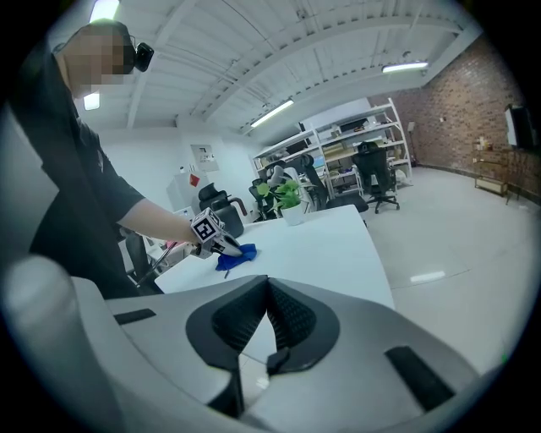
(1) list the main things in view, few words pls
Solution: white table, potted plant, office chairs, shelving, person, brick wall
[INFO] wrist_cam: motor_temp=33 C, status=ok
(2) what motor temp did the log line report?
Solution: The log reported a motor temp of 33 C.
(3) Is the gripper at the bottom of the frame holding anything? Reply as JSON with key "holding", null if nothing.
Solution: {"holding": null}
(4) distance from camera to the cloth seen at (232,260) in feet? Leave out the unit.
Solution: 1.3
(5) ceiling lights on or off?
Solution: on
